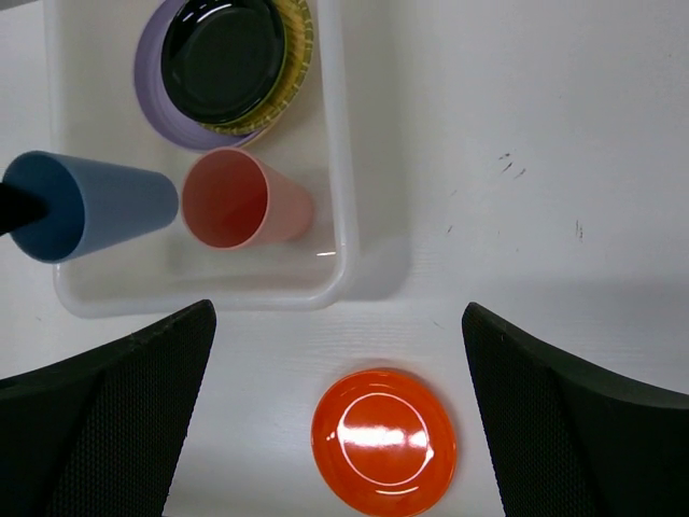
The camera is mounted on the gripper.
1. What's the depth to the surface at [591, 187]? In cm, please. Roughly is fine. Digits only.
39
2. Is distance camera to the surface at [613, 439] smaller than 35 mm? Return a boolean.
false
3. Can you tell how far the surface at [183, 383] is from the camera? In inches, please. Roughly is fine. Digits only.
5
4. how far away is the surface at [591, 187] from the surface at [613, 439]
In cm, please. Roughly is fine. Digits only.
39
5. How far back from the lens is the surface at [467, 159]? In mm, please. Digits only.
422
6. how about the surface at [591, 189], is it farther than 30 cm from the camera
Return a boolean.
true
